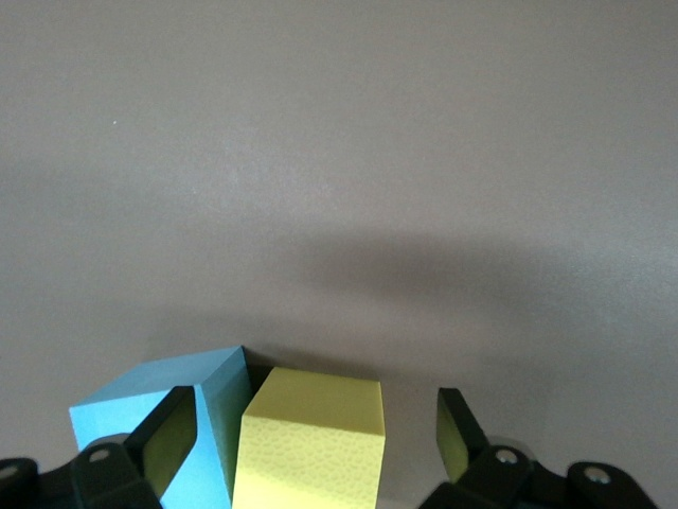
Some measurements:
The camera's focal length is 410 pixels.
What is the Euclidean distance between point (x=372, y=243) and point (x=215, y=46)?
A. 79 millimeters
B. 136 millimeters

B. 136 millimeters

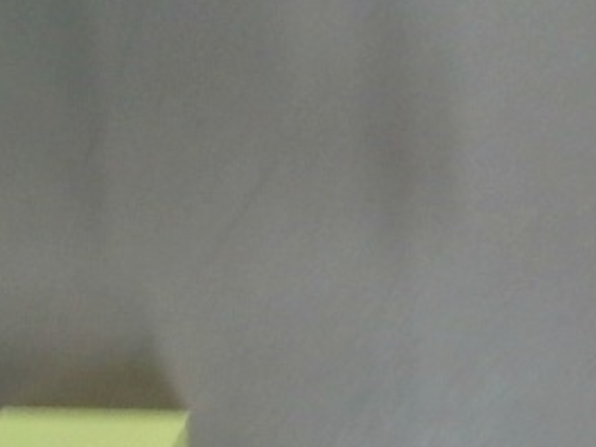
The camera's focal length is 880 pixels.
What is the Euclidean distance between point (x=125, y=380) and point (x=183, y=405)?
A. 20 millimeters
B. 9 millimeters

A. 20 millimeters

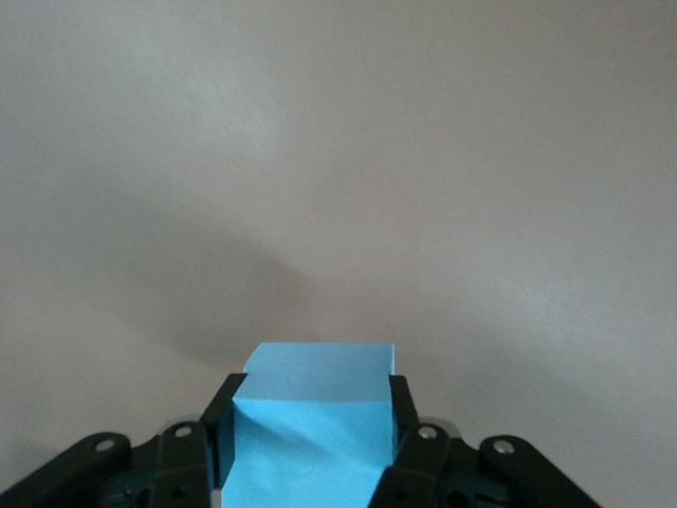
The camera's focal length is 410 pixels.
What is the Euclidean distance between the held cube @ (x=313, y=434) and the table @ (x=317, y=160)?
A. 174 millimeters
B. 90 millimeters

A. 174 millimeters

